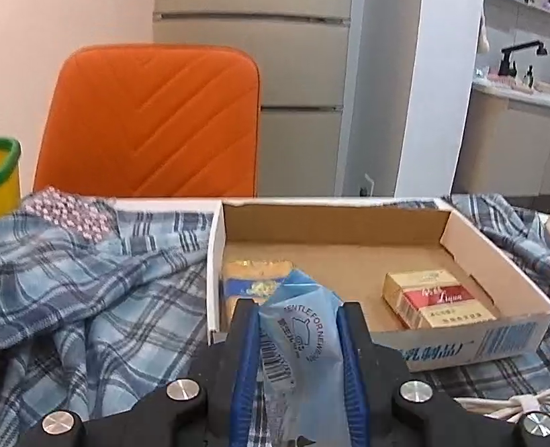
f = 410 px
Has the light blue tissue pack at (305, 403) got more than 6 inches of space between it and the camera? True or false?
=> False
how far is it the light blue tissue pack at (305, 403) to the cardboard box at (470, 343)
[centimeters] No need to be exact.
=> Somewhere around 19 centimeters.
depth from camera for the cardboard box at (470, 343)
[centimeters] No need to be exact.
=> I'd say 24 centimeters.
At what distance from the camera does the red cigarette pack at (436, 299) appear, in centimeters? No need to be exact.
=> Roughly 29 centimeters from the viewpoint.
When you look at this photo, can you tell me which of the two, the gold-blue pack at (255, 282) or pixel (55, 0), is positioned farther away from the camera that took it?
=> Pixel (55, 0) is farther.
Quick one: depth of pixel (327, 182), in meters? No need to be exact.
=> Estimated at 1.22 meters.
